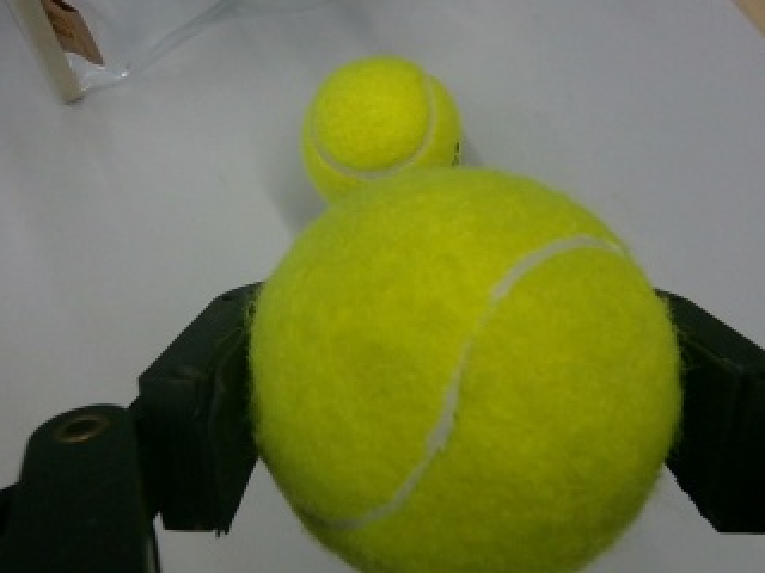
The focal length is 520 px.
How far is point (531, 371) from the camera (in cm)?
6.2
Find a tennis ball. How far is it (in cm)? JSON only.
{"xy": [464, 399], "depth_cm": 6.2}
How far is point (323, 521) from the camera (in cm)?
6.9
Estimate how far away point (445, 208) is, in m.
0.069
